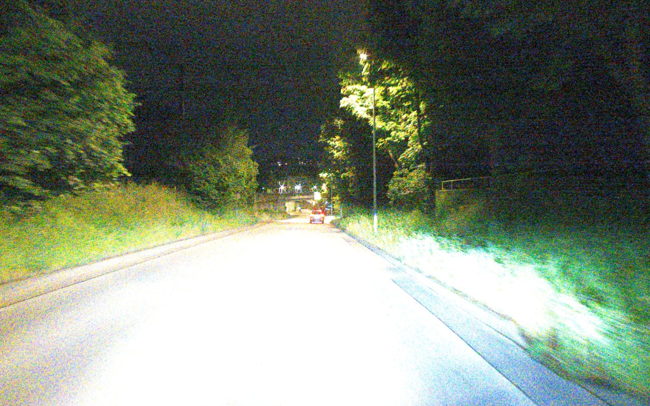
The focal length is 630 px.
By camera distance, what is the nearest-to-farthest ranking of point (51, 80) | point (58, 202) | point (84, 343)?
point (84, 343) → point (51, 80) → point (58, 202)

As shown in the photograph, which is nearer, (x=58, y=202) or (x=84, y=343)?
(x=84, y=343)

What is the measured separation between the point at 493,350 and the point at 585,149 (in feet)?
69.1

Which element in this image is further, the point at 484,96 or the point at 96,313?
the point at 484,96

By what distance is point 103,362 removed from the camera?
6183 millimetres

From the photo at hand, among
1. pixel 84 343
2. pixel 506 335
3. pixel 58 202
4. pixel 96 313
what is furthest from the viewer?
pixel 58 202

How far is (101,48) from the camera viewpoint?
1567 cm

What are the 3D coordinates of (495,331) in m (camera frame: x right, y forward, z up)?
(2.12, 7.80, -1.53)

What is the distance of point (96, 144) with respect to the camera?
17.5 metres

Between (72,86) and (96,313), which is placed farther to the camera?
(72,86)

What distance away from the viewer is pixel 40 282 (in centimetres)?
1186

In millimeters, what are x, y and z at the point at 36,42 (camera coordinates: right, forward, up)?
(-6356, 13751, 3371)

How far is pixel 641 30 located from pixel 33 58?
12.0 meters

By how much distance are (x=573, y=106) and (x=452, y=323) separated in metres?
17.7

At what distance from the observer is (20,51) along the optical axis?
1370 cm

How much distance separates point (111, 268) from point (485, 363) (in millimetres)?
11690

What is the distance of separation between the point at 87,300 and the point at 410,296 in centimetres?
545

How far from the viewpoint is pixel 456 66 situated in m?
16.6

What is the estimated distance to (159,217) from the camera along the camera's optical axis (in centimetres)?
2924

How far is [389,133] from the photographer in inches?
1353

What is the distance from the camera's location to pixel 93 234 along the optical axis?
1791 cm

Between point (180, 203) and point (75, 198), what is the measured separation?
16623mm

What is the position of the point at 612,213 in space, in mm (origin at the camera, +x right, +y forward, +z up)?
(5000, 10962, -181)
